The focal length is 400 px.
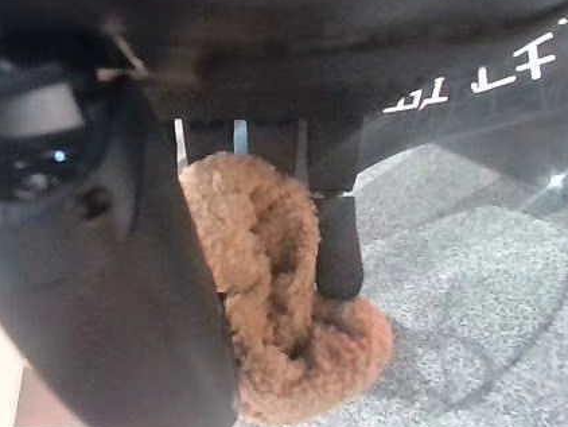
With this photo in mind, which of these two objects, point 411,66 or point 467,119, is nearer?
point 411,66

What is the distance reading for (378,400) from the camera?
158 millimetres

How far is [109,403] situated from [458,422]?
12.1 centimetres

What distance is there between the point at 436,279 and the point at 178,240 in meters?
0.135

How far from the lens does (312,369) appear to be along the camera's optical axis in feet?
0.315

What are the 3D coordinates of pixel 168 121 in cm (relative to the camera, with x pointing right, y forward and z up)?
(-2.0, 7.0, 1.6)

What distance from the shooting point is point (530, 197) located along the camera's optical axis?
162 millimetres

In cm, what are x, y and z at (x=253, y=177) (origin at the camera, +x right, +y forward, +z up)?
(-0.7, 9.4, 0.8)

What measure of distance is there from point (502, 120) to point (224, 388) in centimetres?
13.8

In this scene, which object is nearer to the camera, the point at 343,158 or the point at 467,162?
the point at 343,158

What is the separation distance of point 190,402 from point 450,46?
0.232ft

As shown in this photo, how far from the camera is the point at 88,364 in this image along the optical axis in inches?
2.42

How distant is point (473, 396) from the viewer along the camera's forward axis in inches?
5.64

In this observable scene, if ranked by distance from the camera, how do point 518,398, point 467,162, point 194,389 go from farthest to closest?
point 467,162 → point 518,398 → point 194,389

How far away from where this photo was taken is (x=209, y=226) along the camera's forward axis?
8.7cm

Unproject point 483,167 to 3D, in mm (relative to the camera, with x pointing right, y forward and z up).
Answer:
(78, 173, 17)

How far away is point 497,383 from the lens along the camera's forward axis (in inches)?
5.57

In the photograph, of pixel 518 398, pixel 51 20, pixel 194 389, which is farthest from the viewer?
pixel 518 398

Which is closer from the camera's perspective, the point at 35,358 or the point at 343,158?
the point at 35,358

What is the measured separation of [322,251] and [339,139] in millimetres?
29

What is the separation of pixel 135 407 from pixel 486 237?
14.4 centimetres

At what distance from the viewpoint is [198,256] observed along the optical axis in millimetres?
67

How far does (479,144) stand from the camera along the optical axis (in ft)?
0.544
